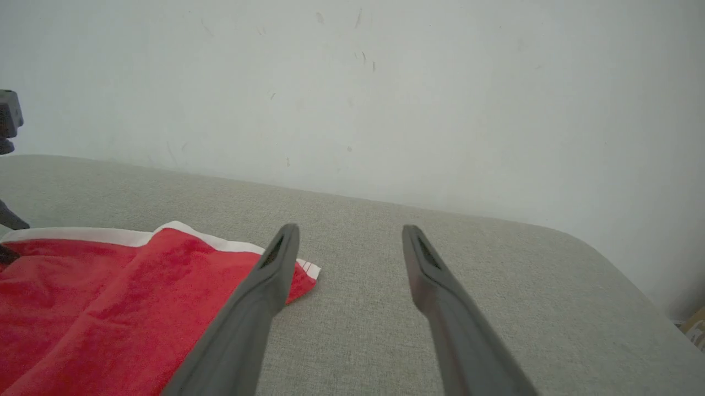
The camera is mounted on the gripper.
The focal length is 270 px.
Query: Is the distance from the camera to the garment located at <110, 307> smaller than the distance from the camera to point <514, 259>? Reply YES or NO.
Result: YES
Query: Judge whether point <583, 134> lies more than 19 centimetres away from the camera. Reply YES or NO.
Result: YES
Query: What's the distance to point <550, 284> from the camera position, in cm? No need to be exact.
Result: 30
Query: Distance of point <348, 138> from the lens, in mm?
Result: 511
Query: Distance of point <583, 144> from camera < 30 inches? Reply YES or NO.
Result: YES
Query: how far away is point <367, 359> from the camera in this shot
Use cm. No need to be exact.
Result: 20
